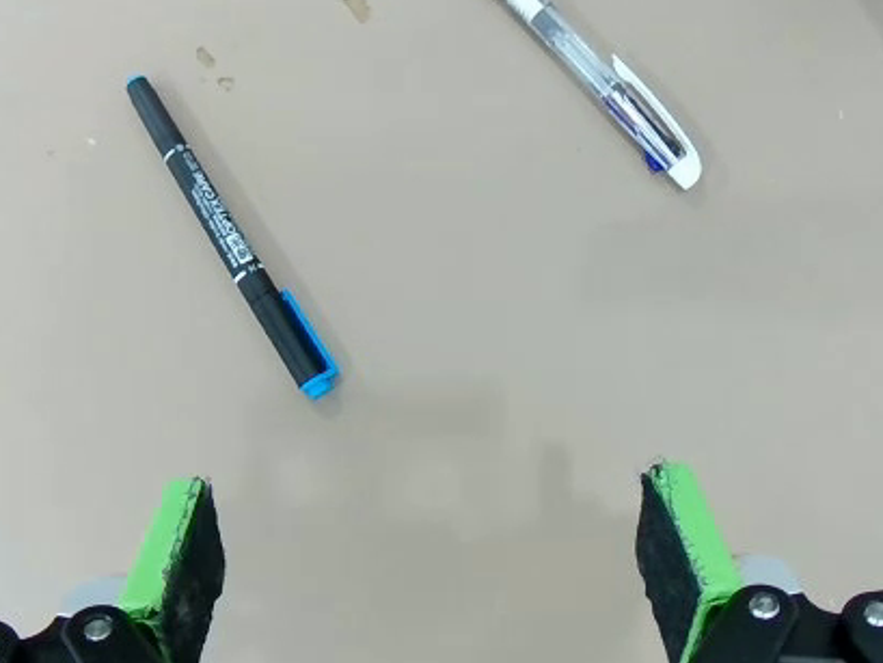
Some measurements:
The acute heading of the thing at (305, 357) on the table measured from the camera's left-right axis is 56°.
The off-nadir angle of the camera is 6°.
